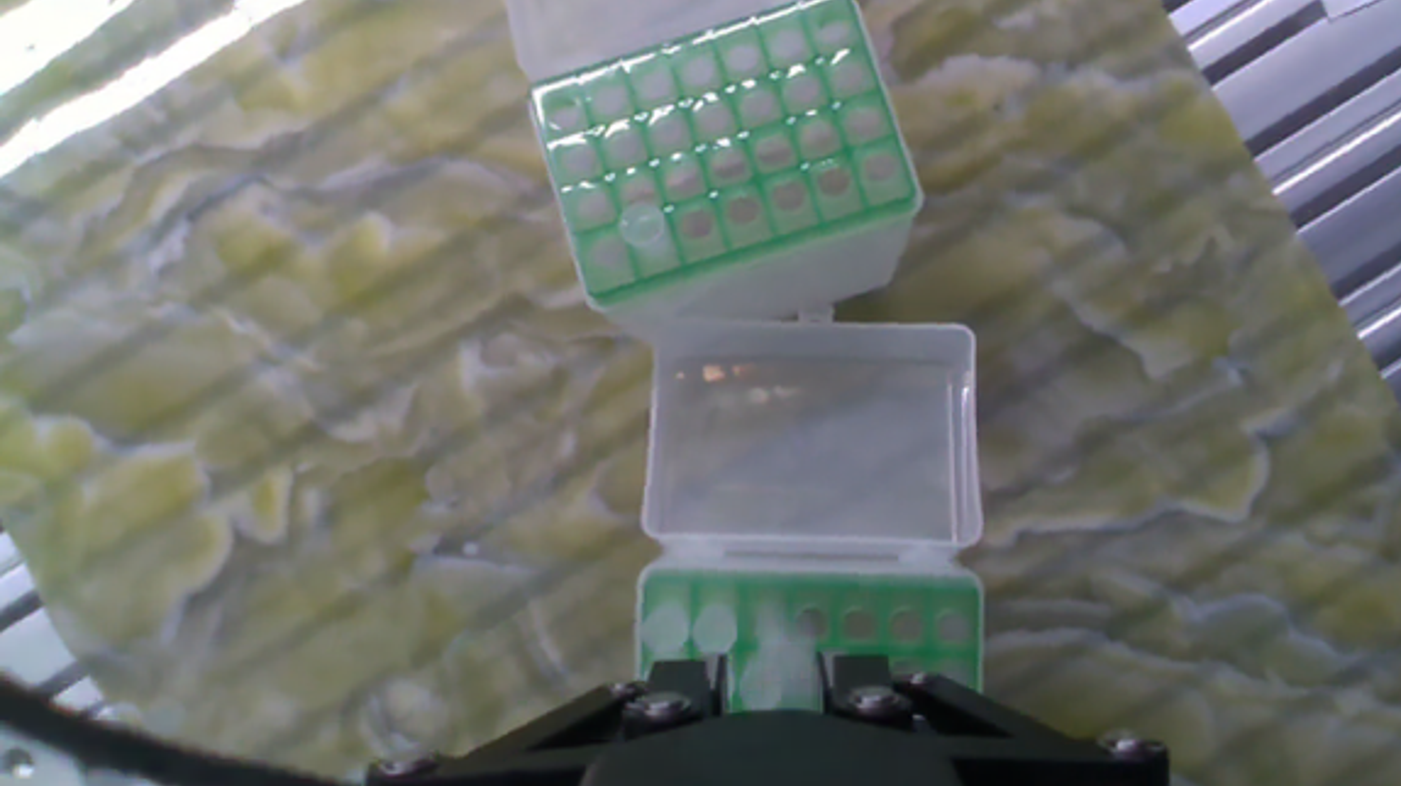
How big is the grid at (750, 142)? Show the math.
True size ~ 12.2 cm
Edge pixels: (559, 201), (886, 101)
Apparent size = sqrt((886 - 559)**2 + (201 - 101)**2) = 342 px
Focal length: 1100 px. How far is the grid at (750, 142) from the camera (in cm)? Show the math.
Depth = focal length * true size / apparent size = 1100 * 12.2 / 342 = 39.2 cm
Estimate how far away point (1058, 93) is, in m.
0.53
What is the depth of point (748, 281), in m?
0.41
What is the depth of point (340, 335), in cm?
52.9
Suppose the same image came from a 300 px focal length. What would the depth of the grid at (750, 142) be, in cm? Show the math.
Depth = focal length * true size / apparent size = 300 * 12.2 / 342 = 10.7 cm
